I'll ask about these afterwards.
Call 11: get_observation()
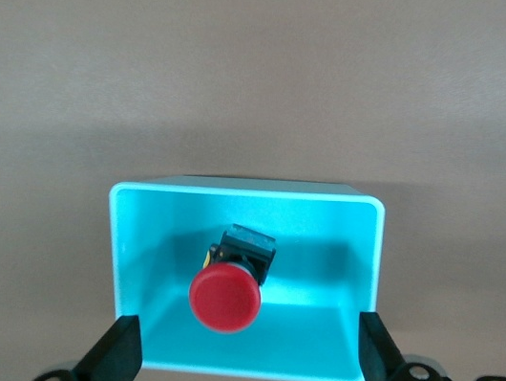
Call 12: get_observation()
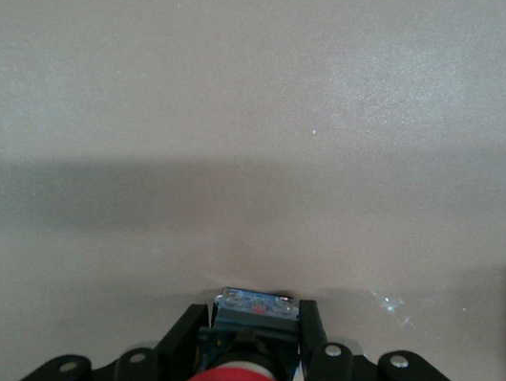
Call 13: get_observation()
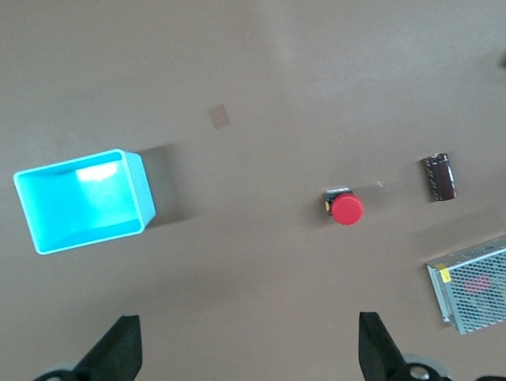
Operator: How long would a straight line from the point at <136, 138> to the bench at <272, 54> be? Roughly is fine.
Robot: about 22 centimeters
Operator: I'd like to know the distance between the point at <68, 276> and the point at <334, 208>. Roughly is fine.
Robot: about 41 centimeters
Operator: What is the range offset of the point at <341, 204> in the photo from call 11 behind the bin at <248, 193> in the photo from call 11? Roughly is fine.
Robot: about 6 centimeters
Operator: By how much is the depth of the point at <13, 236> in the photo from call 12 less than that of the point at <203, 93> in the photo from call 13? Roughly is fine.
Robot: 35 centimeters
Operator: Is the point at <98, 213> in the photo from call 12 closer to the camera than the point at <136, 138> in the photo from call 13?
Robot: yes
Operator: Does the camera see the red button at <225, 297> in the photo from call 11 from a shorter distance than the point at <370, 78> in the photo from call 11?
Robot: yes
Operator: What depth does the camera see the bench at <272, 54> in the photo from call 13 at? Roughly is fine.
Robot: about 50 centimeters
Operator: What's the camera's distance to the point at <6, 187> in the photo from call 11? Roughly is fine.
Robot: about 30 centimeters
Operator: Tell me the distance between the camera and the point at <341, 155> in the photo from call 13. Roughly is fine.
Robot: about 52 centimeters
